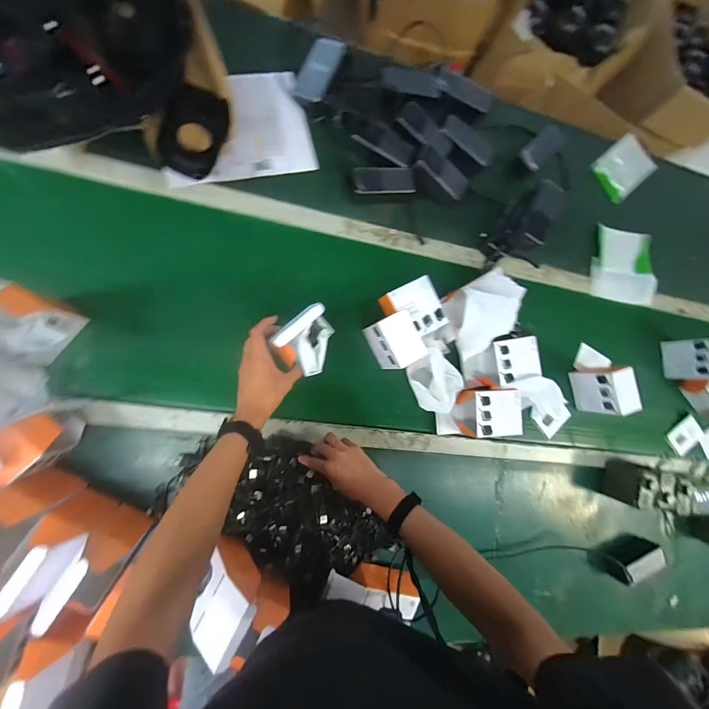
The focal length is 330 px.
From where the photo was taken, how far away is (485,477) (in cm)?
74.6

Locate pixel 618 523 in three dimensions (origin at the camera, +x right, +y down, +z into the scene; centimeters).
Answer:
(65.6, 42.1, 82.8)

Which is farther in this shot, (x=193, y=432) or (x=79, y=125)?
(x=193, y=432)

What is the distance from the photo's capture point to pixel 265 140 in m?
0.668

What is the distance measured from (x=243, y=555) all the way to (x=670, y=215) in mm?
1654

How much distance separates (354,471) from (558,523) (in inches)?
21.95

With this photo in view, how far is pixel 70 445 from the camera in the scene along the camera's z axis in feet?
1.808

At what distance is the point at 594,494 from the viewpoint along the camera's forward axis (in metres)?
0.805

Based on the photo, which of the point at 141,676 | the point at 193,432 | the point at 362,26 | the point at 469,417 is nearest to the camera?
the point at 141,676

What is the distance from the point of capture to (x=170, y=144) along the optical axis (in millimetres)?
579

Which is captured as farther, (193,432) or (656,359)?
(656,359)

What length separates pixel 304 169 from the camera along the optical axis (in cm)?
70.5

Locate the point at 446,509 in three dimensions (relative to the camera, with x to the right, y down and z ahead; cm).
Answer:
(20.5, 34.8, 74.7)

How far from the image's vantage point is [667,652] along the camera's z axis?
828 mm

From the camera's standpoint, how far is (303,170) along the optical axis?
0.706 metres

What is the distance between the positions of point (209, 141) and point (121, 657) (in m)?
0.717

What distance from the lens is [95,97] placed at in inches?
19.27

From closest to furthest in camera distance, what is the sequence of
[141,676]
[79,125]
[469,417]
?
1. [141,676]
2. [79,125]
3. [469,417]

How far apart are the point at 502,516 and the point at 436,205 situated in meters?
0.710

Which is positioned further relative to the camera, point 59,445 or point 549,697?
point 59,445

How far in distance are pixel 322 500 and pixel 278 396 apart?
230 mm

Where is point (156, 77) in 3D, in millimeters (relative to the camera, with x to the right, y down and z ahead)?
(-319, -447, 537)

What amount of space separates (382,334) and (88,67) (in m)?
0.588
